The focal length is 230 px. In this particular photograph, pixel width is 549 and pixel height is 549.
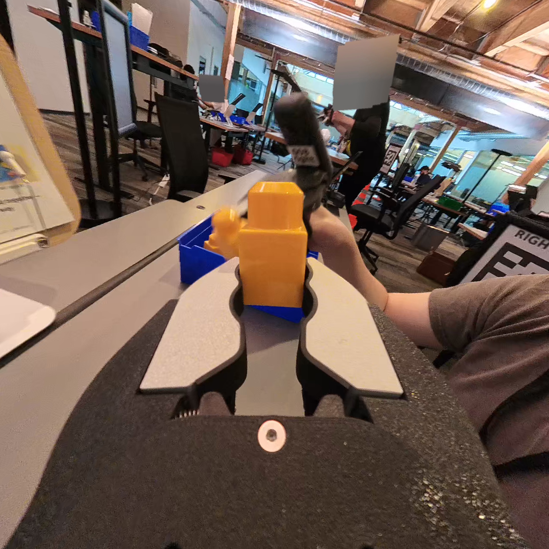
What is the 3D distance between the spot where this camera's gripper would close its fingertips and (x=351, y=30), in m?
6.232

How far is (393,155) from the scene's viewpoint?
253.6 cm

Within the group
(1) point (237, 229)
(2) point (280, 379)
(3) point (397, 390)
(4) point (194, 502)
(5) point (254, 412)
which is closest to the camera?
(4) point (194, 502)

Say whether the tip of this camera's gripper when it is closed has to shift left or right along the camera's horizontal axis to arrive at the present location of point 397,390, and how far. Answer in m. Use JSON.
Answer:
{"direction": "right", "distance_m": 0.034}

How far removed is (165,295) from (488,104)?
278.81 inches

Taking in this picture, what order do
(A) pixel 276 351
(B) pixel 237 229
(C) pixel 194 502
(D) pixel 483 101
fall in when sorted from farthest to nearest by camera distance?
(D) pixel 483 101 → (A) pixel 276 351 → (B) pixel 237 229 → (C) pixel 194 502

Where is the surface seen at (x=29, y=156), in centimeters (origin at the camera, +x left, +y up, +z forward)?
(27.4, 13.2, 25.7)

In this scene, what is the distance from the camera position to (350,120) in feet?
6.444

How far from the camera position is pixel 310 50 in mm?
4872

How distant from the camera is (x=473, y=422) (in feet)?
1.001

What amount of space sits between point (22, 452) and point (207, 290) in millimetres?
295

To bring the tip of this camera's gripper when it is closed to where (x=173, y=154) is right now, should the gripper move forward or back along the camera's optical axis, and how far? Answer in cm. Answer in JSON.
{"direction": "forward", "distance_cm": 105.3}

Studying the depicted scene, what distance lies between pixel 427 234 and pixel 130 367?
4728mm

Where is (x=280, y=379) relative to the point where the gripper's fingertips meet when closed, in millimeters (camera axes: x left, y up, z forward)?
(-11, -176, 226)

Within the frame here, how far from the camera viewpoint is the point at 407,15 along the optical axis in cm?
409.5

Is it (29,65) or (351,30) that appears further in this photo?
(351,30)

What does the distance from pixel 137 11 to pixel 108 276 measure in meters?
2.250

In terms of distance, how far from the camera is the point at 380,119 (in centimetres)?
174.3

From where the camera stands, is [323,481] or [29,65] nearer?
[323,481]

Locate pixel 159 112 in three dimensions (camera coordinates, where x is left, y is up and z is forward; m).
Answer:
(0.546, 0.765, 1.089)

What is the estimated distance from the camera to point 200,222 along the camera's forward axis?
0.504 meters

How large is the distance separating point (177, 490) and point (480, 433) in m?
0.402

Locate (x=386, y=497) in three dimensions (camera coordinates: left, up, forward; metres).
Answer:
(-0.020, -0.040, 0.041)

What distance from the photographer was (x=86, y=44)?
1705 mm

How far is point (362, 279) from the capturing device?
412 mm

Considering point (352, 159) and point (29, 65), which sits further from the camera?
point (29, 65)

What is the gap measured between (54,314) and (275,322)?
35.4cm
